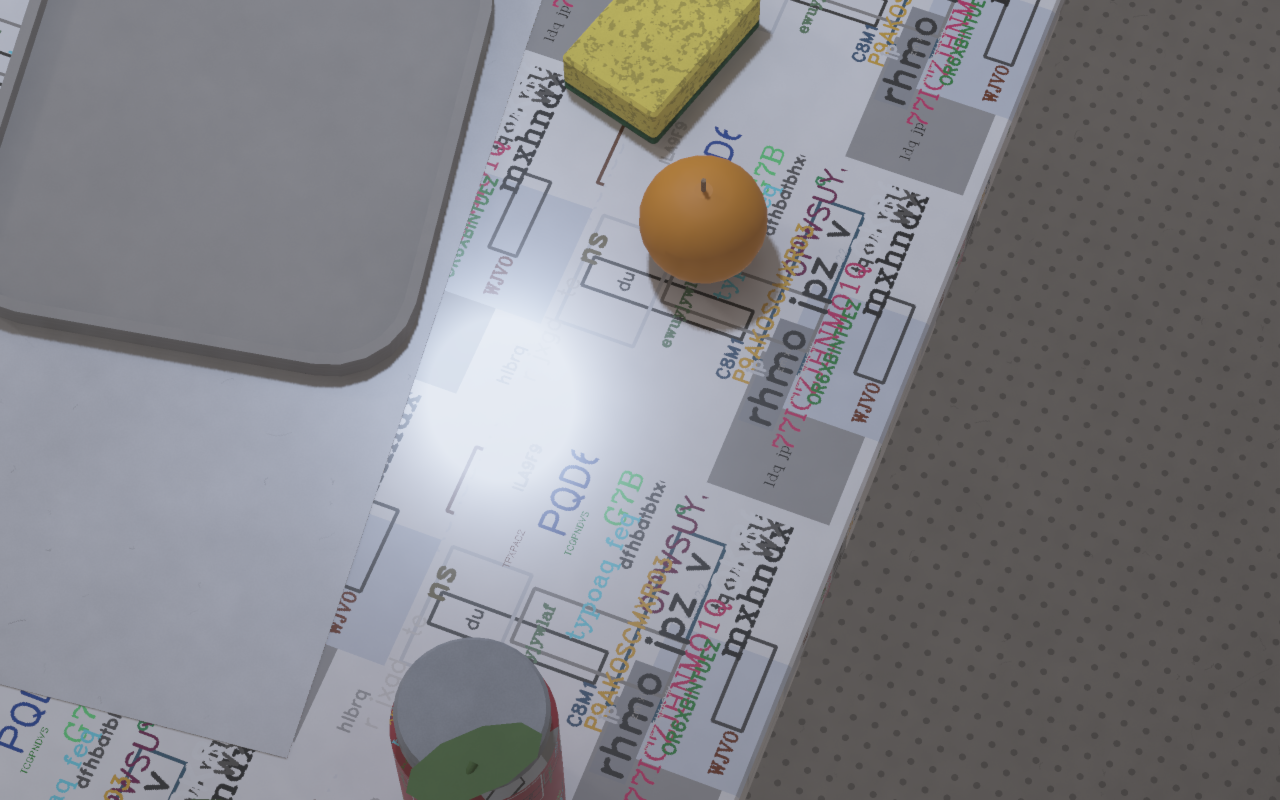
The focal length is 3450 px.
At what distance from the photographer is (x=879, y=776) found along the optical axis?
2.485 metres

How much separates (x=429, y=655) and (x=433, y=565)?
170mm

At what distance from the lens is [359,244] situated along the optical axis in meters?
1.822

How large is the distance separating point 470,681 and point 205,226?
370mm

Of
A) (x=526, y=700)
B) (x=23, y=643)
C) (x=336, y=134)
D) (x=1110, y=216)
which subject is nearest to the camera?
(x=526, y=700)

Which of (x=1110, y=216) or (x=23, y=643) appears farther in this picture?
(x=1110, y=216)

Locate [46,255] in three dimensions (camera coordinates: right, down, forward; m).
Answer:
(-0.313, -0.076, 1.822)

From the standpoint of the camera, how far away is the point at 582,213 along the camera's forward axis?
1833 millimetres

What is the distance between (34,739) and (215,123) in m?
0.357

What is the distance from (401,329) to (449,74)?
16.2 centimetres

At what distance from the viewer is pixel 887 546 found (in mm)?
2564

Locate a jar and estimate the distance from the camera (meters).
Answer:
(474,699), 1.569 meters

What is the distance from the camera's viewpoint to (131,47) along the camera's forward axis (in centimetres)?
187.7

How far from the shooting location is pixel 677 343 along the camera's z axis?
1.799 metres

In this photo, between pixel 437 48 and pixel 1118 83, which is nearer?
pixel 437 48

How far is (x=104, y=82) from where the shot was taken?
1.868 m

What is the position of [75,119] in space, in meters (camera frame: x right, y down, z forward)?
(-0.304, -0.151, 1.858)

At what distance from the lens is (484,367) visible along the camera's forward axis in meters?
1.794
